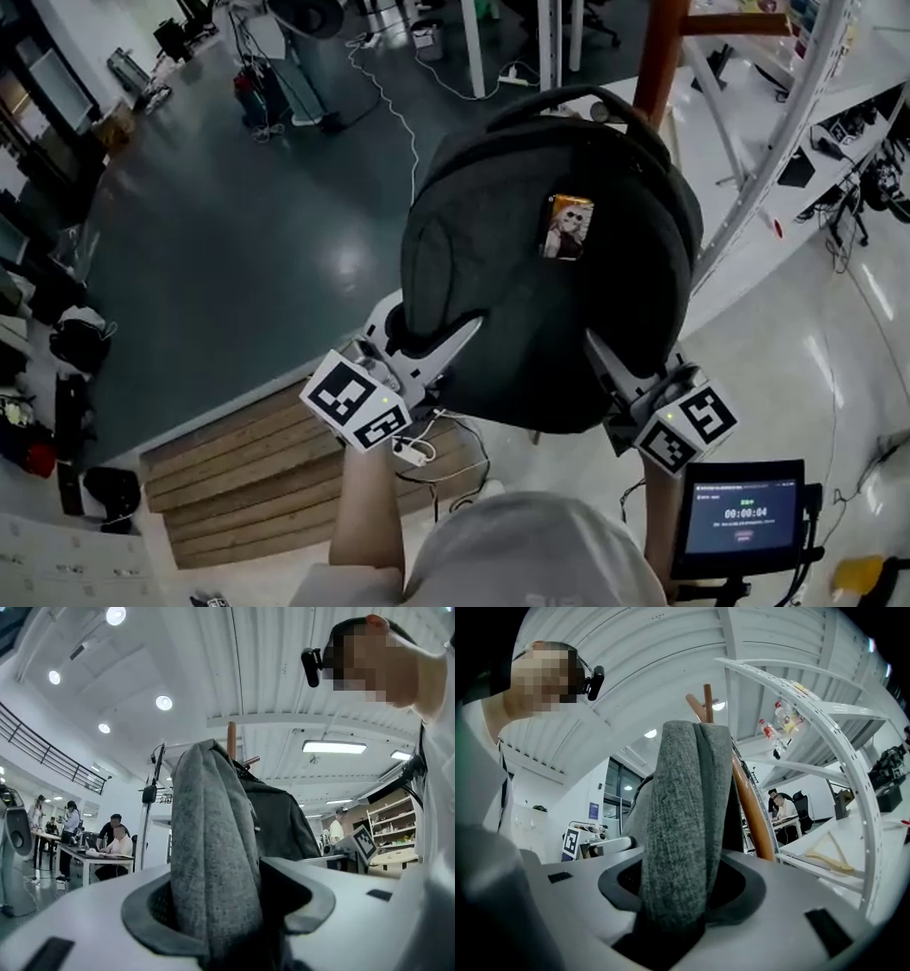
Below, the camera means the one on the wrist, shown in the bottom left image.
How far would I have to move to get from point <262, 690> to point <331, 720> in a straight line, in m?
=> 0.91
how about point <262, 690>, is it farther than 2.8 metres from the camera
=> no
the depth at point <285, 759>, in m?
=> 2.29
Camera distance of point <308, 704>, in m?
=> 1.29
